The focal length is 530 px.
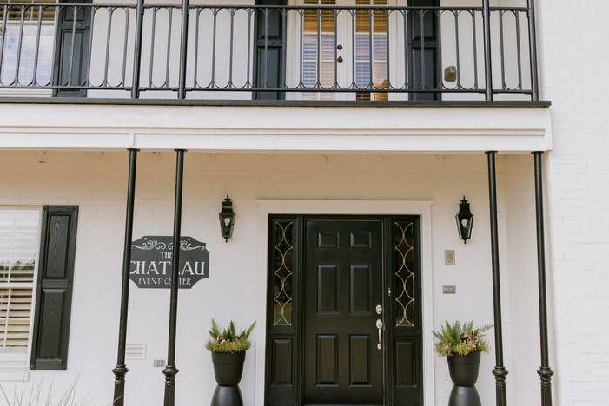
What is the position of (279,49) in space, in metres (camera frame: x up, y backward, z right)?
(1.74, -5.91, -0.28)

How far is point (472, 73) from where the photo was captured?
19.2 feet

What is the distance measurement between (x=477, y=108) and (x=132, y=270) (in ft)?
12.6

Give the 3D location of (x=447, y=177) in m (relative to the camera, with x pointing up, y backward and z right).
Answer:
(0.28, -5.74, 1.58)

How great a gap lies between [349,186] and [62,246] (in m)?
3.13

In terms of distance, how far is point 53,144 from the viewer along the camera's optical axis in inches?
184

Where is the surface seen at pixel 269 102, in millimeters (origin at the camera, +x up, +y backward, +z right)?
(876, -4578, -300)

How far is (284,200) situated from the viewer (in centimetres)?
571

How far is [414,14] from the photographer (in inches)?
233

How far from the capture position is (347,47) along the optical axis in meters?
6.06

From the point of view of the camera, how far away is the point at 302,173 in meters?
5.77

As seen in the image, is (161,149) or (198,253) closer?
(161,149)

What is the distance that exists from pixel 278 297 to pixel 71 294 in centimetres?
216

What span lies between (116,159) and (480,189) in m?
3.99

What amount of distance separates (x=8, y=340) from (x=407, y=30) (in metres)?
5.48

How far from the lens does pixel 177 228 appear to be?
448 cm

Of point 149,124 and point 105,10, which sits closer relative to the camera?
point 149,124

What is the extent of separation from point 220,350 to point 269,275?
0.95 metres

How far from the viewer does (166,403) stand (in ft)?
14.4

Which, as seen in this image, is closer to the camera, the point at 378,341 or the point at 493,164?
the point at 493,164

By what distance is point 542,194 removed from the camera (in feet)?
15.3
